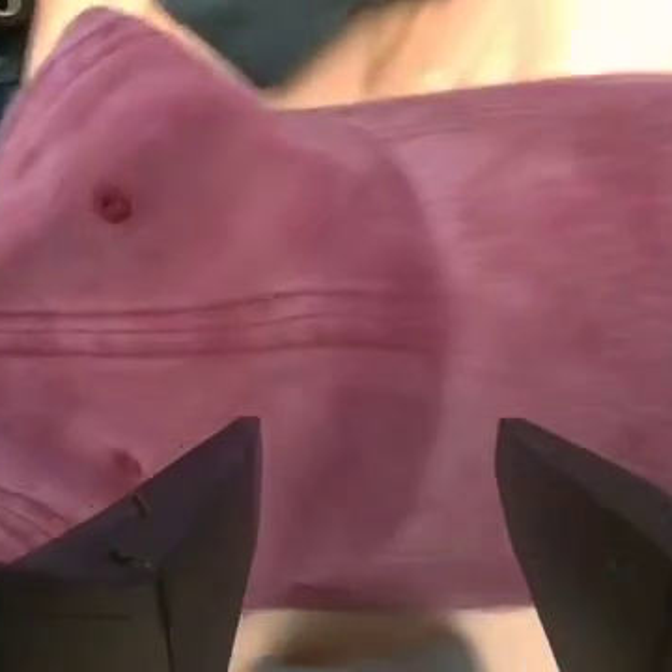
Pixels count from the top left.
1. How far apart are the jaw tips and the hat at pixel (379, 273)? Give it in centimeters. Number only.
4.7
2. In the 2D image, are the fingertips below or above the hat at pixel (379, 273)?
below
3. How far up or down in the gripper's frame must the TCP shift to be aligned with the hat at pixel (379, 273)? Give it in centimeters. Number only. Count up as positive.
2.0
